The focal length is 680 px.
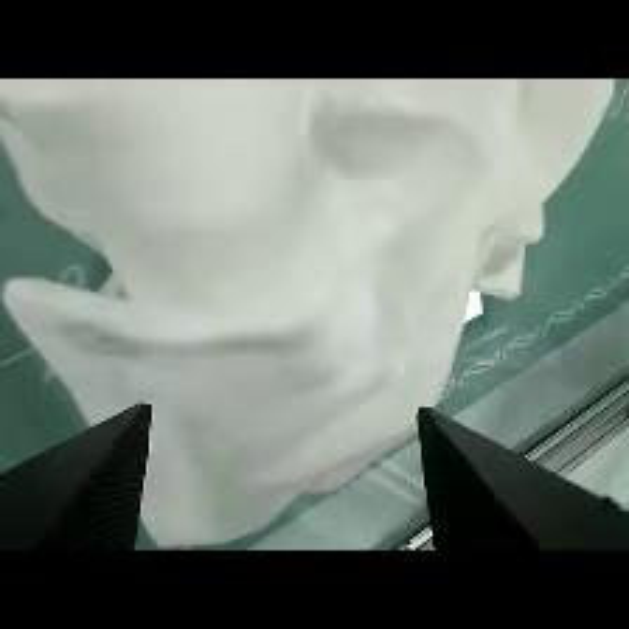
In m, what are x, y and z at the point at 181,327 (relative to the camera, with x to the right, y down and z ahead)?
(-0.045, 0.001, 0.269)

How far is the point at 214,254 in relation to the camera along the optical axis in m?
0.271

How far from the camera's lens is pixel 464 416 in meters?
0.376

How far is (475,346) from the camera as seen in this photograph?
0.369m

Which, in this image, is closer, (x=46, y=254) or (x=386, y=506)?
(x=46, y=254)

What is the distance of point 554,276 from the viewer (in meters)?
0.394

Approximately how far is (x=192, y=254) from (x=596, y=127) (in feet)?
0.861

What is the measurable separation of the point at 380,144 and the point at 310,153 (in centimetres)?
3.9

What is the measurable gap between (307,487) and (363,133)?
0.167 metres

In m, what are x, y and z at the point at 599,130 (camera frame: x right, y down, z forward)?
(0.178, -0.113, 0.391)

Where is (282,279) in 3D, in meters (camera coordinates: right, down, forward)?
(-0.005, -0.020, 0.292)

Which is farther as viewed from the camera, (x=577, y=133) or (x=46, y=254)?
(x=577, y=133)

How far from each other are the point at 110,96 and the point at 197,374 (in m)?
0.112

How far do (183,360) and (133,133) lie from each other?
0.090 meters

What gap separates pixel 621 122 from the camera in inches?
15.80

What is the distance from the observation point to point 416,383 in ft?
1.149

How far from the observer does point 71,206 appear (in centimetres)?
23.7

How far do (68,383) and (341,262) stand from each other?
0.425 feet

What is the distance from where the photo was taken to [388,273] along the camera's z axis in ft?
1.060

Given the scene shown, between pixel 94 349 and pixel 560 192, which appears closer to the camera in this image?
pixel 94 349

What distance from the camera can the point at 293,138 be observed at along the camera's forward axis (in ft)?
0.918
